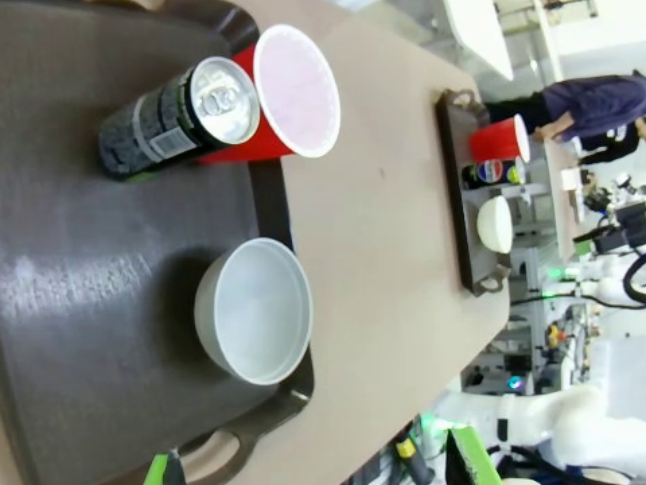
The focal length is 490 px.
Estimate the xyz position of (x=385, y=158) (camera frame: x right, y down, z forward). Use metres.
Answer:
(0.093, -0.124, 0.711)

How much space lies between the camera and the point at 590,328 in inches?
137.59

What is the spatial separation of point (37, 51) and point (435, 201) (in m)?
0.69

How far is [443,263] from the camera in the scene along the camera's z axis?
839 millimetres

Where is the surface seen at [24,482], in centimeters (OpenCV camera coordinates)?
(-18.9, 15.3, 24.4)

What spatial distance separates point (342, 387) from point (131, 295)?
0.30 m

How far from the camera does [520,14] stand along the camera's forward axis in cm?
345.2

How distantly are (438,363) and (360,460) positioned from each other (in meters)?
0.27

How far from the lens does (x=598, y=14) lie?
3.19 metres

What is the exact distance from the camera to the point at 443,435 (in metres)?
1.04

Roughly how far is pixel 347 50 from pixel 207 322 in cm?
47.1

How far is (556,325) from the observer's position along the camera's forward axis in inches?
110.20

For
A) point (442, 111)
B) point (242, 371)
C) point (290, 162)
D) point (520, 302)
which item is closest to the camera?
point (242, 371)

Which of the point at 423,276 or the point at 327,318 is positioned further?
the point at 423,276

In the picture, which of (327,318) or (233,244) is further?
(327,318)

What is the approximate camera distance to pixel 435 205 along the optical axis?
2.769ft

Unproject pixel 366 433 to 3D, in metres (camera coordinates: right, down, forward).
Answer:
(0.058, 0.237, 0.577)

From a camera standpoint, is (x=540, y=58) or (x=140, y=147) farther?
(x=540, y=58)

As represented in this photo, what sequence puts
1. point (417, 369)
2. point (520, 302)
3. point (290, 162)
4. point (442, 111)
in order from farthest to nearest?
1. point (520, 302)
2. point (442, 111)
3. point (417, 369)
4. point (290, 162)

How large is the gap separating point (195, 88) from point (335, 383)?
388 millimetres

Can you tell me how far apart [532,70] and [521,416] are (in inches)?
134.01

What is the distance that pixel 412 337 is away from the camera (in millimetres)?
709

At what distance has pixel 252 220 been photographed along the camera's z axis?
1.493 feet
